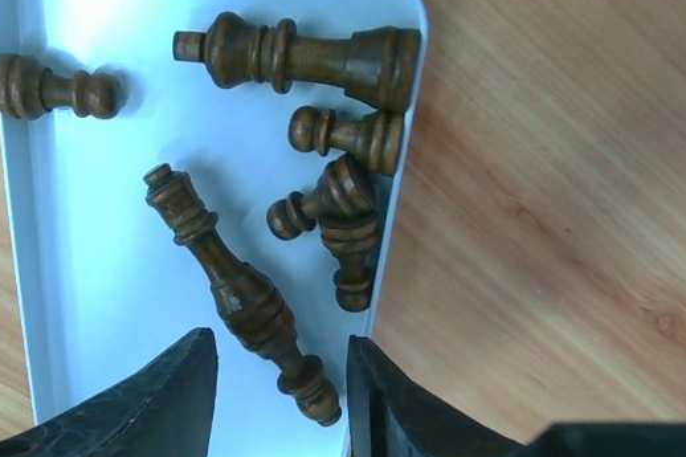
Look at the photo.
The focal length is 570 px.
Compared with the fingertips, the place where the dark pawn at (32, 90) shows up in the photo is higher.
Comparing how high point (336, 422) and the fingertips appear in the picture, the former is lower.
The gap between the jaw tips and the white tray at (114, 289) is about 56 mm.
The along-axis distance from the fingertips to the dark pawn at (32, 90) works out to 40 mm.
